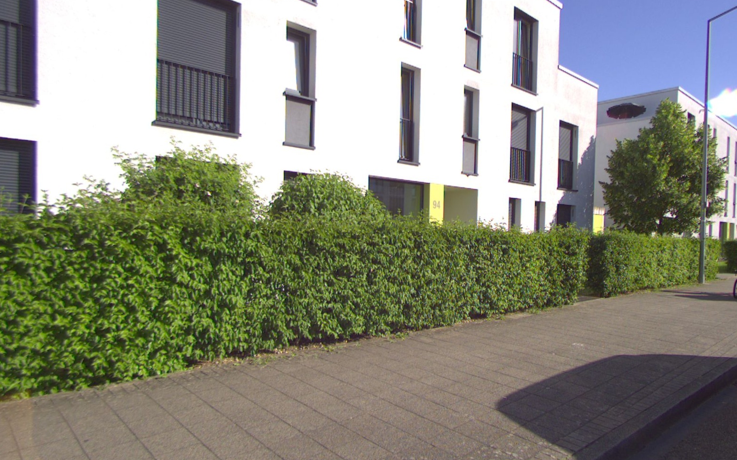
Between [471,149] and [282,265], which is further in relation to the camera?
[471,149]

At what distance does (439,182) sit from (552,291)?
4274 mm

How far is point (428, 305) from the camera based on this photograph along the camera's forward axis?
21.8ft

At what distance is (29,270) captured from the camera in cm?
376

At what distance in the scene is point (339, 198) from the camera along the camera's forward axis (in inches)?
275

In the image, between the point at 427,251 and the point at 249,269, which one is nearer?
the point at 249,269

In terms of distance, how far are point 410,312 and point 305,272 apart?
6.38ft

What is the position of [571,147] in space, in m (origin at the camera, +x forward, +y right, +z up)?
(17.13, 7.43, 2.89)

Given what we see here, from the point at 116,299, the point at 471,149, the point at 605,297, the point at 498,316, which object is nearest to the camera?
the point at 116,299

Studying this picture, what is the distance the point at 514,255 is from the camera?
26.0ft

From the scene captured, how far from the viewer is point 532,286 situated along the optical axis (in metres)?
8.50

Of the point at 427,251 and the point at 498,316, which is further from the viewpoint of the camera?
the point at 498,316

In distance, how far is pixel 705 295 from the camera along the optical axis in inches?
440

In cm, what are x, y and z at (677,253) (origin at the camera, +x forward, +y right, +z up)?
(1366, 912, -68)

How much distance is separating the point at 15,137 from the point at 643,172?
1762 cm

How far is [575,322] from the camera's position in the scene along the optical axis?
7.40 meters

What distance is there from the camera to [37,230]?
371 centimetres

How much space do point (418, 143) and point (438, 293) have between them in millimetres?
5811

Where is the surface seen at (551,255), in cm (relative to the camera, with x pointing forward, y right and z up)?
(887, 348, -46)

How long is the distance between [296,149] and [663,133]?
14703 millimetres

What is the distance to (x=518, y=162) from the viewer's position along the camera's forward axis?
1490cm

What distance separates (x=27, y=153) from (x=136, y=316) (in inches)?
166

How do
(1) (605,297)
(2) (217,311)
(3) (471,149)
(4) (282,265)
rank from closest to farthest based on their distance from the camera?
(2) (217,311) < (4) (282,265) < (1) (605,297) < (3) (471,149)
